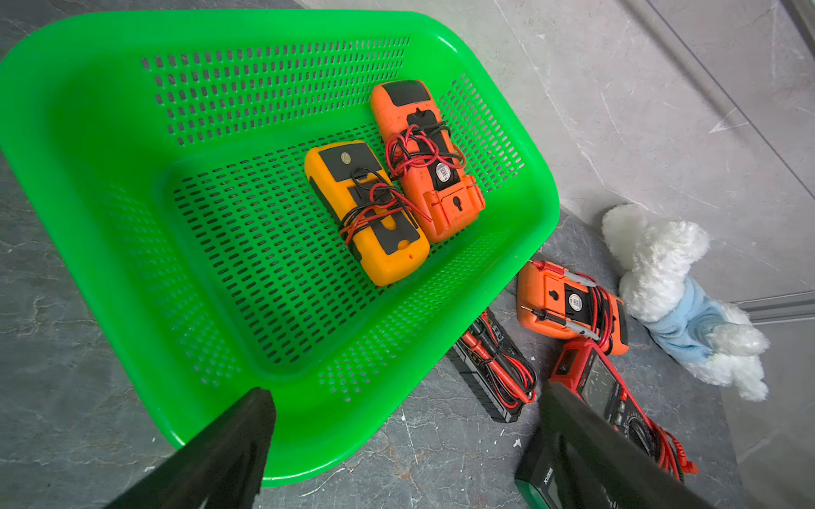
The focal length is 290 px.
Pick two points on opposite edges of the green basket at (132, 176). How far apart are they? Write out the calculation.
Real size ~ 37.7 cm
Opposite edges: (88, 303), (490, 77)
Apparent size = sqrt((490 - 88)**2 + (303 - 77)**2) = 461 px
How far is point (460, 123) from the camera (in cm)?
36.2
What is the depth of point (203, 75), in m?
0.206
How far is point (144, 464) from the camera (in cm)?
17.5
